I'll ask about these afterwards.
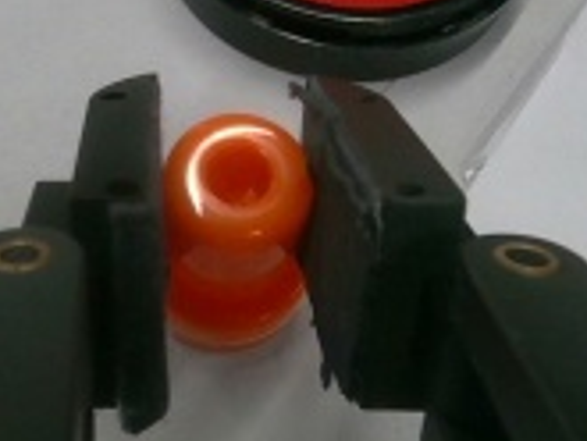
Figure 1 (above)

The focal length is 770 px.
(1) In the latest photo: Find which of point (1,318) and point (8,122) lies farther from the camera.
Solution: point (8,122)
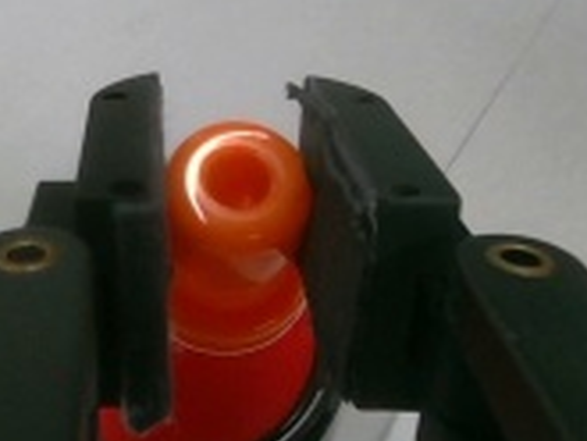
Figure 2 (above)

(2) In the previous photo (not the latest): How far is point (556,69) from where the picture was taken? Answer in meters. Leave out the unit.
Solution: 0.146
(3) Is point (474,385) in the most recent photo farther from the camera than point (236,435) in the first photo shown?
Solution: No.
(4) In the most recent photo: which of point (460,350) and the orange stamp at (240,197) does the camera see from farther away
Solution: orange stamp at (240,197)
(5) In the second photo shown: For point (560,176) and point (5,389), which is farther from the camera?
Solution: point (560,176)
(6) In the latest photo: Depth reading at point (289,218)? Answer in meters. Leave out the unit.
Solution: 0.100
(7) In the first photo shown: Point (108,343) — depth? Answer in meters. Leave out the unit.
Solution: 0.080
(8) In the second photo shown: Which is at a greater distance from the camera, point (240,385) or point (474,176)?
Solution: point (474,176)
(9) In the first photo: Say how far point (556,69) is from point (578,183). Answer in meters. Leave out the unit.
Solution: 0.022
